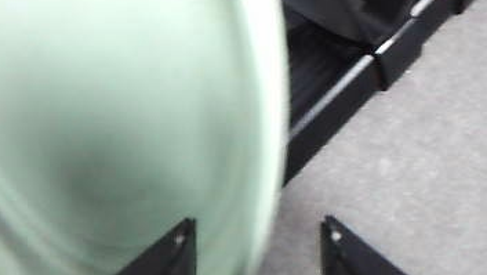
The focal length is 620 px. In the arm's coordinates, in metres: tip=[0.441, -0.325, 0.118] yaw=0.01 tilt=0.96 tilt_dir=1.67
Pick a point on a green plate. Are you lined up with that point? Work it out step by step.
Green plate: at (43, 15)
Going straight down, the gripper lands at: (258, 239)
Error right in the picture ~ -0.061 m
Error up in the picture ~ 0.073 m
Picture right, in the arm's axes = (cos(yaw), sin(yaw)) = (cos(0.01), sin(0.01)) = (1.000, 0.010)
Picture up, in the arm's axes = (-sin(yaw), cos(yaw)) = (-0.010, 1.000)
Move = error right * picture right + error up * picture up = -0.061 * (1.000, 0.010) + 0.073 * (-0.010, 1.000) = (-0.062, 0.072) m
Goal = tip + move = (0.441, -0.325) + (-0.062, 0.072) = (0.379, -0.253) m
Length of the move = sqrt((-0.062)**2 + 0.072**2) = 0.095 m
Lined up (within 0.02 m)? 0.095 >= 0.02, so no
